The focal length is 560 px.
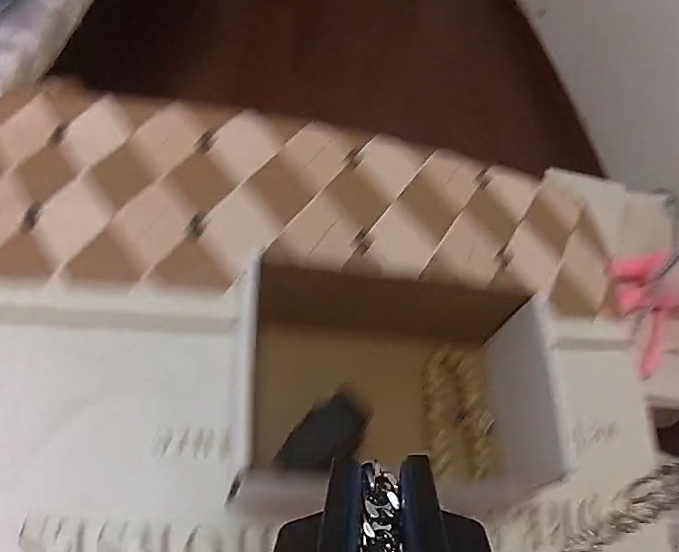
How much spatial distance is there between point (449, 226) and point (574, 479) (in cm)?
21.8

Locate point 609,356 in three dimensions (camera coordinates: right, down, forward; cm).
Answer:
(22.3, 6.3, 41.7)

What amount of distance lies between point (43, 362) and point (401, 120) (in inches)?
41.91

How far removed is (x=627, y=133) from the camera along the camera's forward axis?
113.0 centimetres

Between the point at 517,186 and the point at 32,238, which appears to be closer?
the point at 32,238

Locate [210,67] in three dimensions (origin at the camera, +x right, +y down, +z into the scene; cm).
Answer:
(-29.0, -46.7, 115.7)

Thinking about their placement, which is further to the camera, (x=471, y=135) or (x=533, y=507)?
(x=471, y=135)

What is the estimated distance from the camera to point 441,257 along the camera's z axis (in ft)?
1.38

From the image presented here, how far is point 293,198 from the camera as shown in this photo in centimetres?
41.3

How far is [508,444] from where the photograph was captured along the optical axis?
1.089 feet

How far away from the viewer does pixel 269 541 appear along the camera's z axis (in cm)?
27.7

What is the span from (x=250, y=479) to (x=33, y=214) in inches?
9.85

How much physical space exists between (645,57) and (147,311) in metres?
1.22

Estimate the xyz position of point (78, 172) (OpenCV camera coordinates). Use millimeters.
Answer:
(-193, -79, 375)

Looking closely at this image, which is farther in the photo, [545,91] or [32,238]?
[545,91]

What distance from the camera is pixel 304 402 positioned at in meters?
0.33

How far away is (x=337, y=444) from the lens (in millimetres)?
265

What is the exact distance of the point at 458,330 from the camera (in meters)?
0.36

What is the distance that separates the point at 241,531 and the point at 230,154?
0.902 feet

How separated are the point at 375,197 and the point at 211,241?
13.7cm

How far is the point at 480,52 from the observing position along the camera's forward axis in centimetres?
151.1

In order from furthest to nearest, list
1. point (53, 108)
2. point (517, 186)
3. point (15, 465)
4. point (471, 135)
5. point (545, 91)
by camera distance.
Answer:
point (545, 91), point (471, 135), point (517, 186), point (53, 108), point (15, 465)

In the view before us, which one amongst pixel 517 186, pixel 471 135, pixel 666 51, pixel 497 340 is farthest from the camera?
pixel 471 135
